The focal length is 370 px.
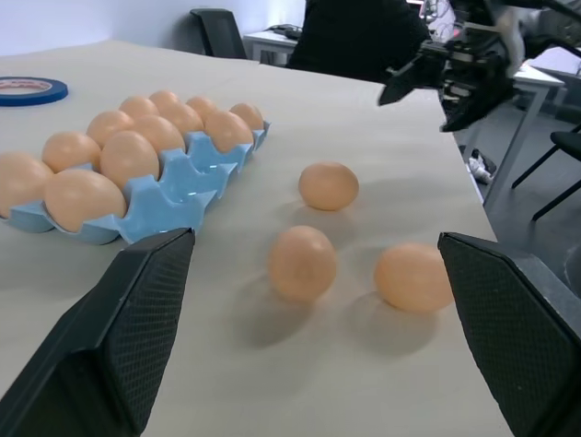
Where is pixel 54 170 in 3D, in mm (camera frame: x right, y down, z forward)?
(-157, -32, 238)

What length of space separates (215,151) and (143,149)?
71 millimetres

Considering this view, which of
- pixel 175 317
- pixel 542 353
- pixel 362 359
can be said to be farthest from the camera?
pixel 362 359

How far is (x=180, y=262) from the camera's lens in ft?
0.298

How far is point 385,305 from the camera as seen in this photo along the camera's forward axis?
0.677 feet

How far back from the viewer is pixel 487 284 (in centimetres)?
7.8

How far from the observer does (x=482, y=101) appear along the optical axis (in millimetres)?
326

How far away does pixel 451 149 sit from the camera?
0.451 metres

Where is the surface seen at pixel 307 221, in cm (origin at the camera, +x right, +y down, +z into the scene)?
(1.3, 0.3, 27.6)

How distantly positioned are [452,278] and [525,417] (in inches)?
1.48

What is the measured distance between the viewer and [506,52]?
11.90 inches

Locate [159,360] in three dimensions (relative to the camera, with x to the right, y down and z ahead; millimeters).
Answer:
(-28, 30, 76)

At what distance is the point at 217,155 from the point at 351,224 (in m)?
0.128

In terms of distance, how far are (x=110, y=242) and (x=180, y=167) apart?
73 millimetres

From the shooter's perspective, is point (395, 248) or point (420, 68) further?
point (420, 68)

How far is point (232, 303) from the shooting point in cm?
19.6

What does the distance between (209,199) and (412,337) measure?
0.147 meters

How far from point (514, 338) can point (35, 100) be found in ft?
1.822

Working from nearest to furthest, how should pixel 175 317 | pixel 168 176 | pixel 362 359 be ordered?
1. pixel 175 317
2. pixel 362 359
3. pixel 168 176

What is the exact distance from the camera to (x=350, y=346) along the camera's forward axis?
0.182 meters

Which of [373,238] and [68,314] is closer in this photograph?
[68,314]

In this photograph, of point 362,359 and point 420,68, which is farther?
point 420,68

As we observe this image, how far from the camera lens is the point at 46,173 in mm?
227
